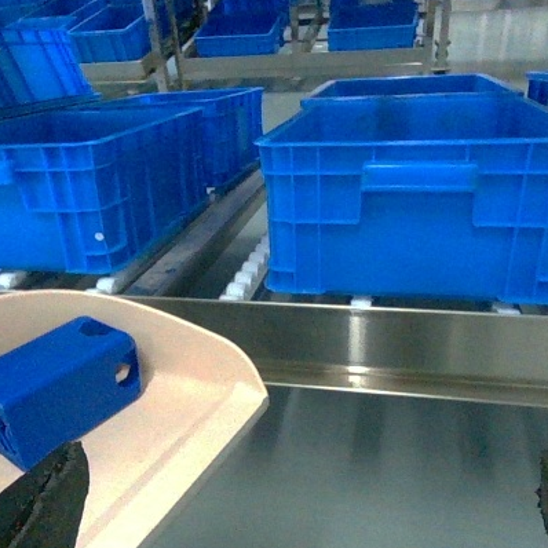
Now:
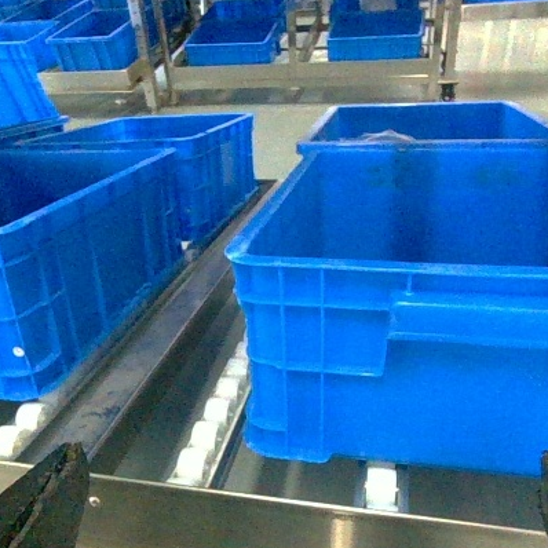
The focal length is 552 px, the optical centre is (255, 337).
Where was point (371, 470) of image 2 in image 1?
[355, 301]
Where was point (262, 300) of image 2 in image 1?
[279, 172]
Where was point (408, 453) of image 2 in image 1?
[379, 286]
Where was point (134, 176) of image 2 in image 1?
[174, 123]
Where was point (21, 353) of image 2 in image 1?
[101, 237]
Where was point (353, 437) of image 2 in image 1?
[340, 274]
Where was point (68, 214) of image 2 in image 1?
[132, 139]
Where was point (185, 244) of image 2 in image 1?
[209, 189]
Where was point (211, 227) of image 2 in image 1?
[229, 177]
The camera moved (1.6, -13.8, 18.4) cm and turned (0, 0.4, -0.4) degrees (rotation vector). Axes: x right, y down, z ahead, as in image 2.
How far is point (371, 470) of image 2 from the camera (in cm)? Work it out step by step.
Same point in image 1: (355, 301)
Lens distortion: small
With the camera's turn undone = (355, 301) rotated by (0, -0.4, 0.4) degrees = (351, 302)
Parallax in y = 302 - 470 = -168 px
Pixels from centre = 302 - 337 = -35 px
Depth = (focal length * move down - pixels from centre * move ahead) / parallax = (552 * (-13.8) - (-35) * 18.4) / (-168) = (-7617.6 - (-644)) / (-168) = -6973.6 / (-168) = 41.5 cm
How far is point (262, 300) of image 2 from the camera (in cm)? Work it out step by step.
Same point in image 1: (279, 172)
Lens distortion: small
With the camera's turn undone = (279, 172) rotated by (0, -0.4, 0.4) degrees = (276, 172)
Parallax in y = 172 - 300 = -128 px
Pixels from centre = 172 - 337 = -165 px
Depth = (focal length * move down - pixels from centre * move ahead) / parallax = (552 * (-13.8) - (-165) * 18.4) / (-128) = (-7617.6 - (-3036)) / (-128) = -4581.6 / (-128) = 35.8 cm
